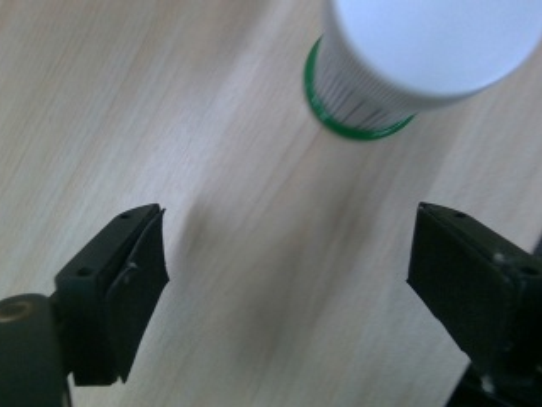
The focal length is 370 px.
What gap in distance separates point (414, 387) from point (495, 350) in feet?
0.23

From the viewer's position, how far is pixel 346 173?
0.413 feet

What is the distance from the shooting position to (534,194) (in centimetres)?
13.0

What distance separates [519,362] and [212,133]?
0.327ft

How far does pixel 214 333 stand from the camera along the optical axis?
0.12m

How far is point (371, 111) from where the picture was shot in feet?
0.30

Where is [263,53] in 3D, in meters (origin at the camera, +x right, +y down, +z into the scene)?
(-0.003, -0.050, 0.123)

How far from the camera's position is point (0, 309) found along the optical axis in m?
0.06

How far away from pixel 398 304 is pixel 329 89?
0.08 meters

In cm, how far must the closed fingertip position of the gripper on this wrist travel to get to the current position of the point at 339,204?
2.4

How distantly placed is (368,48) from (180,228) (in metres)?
0.08

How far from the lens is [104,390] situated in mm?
124

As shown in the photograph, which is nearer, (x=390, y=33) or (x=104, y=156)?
(x=390, y=33)

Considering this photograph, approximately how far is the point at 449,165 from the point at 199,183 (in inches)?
3.36

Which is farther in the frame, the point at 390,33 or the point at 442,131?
the point at 442,131

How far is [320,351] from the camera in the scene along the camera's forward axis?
12.8 cm

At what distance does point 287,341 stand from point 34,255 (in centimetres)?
9.1

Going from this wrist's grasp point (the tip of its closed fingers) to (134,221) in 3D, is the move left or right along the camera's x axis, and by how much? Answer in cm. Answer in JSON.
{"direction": "left", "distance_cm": 3.6}

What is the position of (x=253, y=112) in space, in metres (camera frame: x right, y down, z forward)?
(-0.006, -0.030, 0.123)

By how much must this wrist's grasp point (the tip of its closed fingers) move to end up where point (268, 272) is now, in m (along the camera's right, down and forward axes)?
(-0.005, 0.016, 0.012)

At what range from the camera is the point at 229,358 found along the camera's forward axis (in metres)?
0.13

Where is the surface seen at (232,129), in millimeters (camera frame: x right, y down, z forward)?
(-13, -25, 123)

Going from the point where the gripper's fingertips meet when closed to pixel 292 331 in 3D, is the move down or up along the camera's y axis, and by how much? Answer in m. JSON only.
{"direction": "down", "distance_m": 0.036}

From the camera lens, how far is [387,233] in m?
0.13

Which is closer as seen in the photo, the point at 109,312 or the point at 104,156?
the point at 109,312
